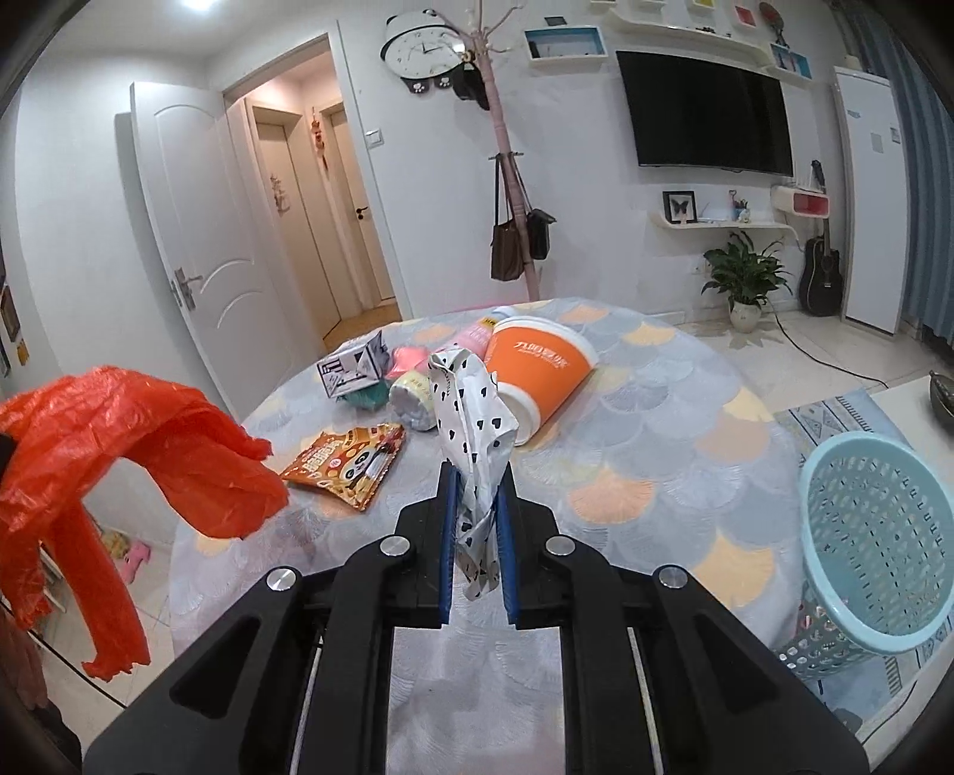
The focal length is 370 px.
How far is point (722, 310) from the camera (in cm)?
182.8
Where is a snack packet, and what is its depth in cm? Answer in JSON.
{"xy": [346, 465], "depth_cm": 31.4}
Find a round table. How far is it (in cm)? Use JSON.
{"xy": [655, 417], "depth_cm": 27.9}
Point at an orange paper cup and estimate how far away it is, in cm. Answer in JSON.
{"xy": [537, 369], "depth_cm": 29.7}
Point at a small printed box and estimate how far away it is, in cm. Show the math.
Location: (352, 369)
Edges: (346, 345), (365, 389)
Size in pixels = √((365 - 346)² + (389 - 345)²) = 48 px
Physical size ≈ 4.7 cm
Distance = focal length × physical size / size in pixels = 370 × 4.7 / 48 = 36.2 cm
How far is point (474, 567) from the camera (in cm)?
10.1
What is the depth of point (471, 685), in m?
0.145
